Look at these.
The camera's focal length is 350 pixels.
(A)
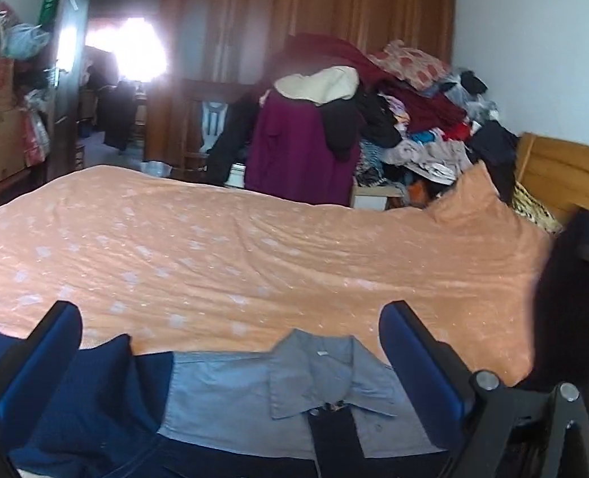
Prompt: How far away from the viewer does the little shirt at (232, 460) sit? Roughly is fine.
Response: 0.33 m.

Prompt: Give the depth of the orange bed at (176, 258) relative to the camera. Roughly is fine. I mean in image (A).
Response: 0.71 m.

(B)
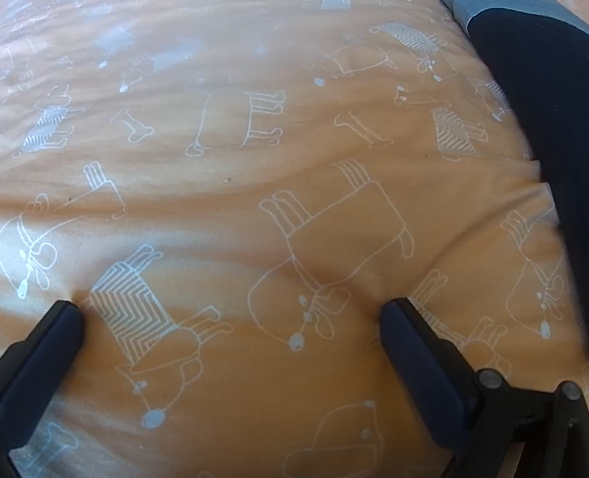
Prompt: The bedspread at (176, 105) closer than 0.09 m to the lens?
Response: No.

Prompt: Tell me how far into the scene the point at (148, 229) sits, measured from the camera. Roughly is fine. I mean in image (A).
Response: 0.80 m.

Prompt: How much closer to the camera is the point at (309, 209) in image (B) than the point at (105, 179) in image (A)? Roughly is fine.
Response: 0.89 m.

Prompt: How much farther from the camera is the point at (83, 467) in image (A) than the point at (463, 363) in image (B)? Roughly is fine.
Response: 0.17 m.

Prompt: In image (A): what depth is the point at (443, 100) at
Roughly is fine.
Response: 1.71 m.

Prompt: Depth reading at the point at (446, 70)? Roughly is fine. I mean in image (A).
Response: 1.75 m.

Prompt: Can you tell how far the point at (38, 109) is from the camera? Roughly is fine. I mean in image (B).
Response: 0.15 m.

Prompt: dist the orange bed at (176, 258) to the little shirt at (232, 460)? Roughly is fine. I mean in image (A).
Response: 0.48 m.

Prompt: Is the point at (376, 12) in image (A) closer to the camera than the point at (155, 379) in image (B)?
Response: No.

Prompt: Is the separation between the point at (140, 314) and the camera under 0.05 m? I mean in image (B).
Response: No.

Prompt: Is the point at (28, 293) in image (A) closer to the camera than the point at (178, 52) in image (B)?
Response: No.

